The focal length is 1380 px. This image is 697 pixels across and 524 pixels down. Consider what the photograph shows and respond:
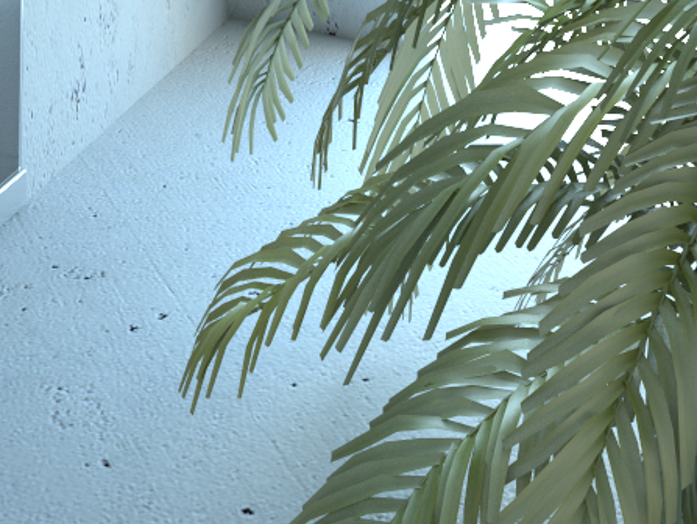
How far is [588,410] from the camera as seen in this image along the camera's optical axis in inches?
33.7

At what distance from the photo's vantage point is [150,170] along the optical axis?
2.15 m

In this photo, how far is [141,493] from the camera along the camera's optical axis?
1.44 m

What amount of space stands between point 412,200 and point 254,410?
2.09 feet

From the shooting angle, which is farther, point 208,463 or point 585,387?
point 208,463

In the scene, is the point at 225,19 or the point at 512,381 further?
the point at 225,19

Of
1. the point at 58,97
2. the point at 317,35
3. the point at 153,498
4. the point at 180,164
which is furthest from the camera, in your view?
the point at 317,35

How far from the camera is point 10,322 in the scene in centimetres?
170

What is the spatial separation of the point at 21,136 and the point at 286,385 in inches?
22.8

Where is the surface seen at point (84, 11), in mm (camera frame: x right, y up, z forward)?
(-400, 381, 2069)

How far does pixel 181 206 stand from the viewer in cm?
205

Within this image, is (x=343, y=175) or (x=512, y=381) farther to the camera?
(x=343, y=175)

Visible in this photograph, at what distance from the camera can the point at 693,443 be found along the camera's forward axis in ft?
2.84

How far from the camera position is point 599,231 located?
42.8 inches

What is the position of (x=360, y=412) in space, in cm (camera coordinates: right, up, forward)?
(1, -18, 162)

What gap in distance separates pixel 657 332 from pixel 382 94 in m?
0.72

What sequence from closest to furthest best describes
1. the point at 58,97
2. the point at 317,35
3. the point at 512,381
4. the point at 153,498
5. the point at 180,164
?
the point at 512,381 < the point at 153,498 < the point at 58,97 < the point at 180,164 < the point at 317,35

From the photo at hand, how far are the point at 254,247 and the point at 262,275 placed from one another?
0.83 metres

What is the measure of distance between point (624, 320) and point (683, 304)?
1.7 inches

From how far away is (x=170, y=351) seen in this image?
66.4 inches

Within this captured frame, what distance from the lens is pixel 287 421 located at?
5.21 ft

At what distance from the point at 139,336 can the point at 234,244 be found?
0.97ft

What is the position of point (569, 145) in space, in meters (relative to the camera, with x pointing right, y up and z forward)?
(0.15, 0.08, 0.95)
